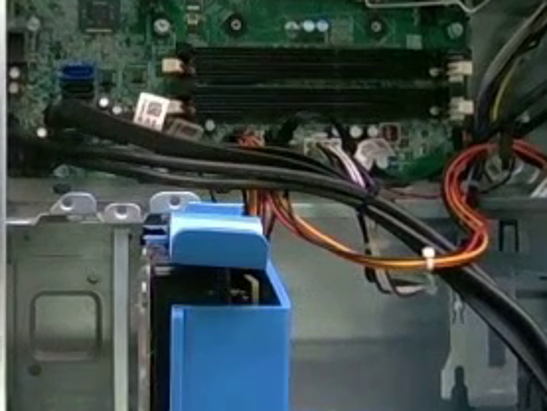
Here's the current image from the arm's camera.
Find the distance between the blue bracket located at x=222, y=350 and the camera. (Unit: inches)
5.0
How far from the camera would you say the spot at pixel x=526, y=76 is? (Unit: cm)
44.4
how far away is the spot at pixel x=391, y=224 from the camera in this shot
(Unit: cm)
35.6
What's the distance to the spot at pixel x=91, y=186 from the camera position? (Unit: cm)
39.0
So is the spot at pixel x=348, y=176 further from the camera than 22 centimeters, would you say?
yes
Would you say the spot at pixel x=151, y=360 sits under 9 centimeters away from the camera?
no
